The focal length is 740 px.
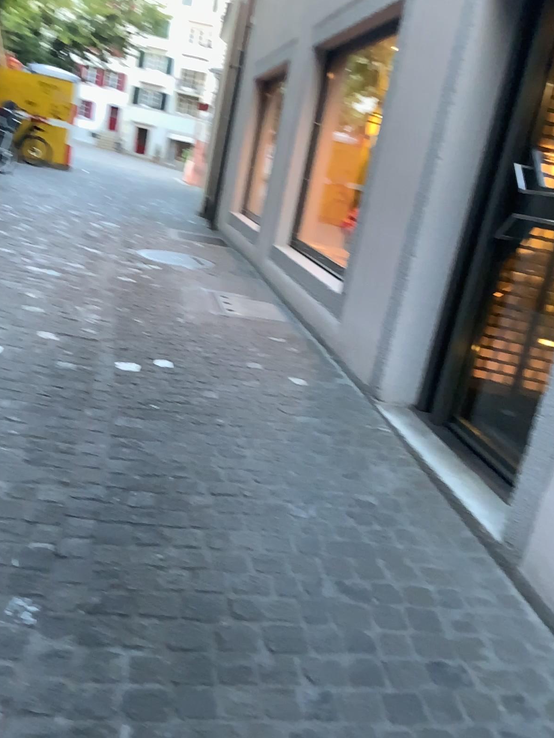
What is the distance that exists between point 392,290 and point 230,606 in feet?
7.06

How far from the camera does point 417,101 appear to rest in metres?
3.80

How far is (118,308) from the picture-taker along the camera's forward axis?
488cm

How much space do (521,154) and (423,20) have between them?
116cm

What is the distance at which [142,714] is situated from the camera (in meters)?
1.56

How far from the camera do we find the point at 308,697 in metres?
1.69

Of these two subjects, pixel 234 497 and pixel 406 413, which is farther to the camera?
pixel 406 413

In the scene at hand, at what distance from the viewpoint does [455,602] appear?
2.15 meters

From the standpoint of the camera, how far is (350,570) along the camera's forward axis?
2.22 meters

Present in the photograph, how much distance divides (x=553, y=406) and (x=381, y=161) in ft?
8.24

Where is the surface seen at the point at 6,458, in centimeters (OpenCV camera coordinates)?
(-91, 30, 251)

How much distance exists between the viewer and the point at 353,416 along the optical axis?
356 centimetres

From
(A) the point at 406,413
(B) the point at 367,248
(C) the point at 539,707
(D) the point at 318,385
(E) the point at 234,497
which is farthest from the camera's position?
(B) the point at 367,248

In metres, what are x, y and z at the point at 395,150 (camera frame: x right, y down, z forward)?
(0.66, -1.21, 4.08)

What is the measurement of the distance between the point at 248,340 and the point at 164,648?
303 centimetres

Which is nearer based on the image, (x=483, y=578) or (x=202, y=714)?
(x=202, y=714)

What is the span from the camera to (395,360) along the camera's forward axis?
3643 millimetres

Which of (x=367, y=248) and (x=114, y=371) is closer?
(x=114, y=371)

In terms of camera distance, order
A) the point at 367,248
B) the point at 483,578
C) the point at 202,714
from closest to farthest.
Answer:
1. the point at 202,714
2. the point at 483,578
3. the point at 367,248

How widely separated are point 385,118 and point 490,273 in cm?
158

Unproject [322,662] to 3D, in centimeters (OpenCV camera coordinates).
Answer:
(11, 71, 181)

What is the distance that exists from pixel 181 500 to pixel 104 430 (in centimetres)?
60

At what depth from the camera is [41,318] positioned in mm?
4226
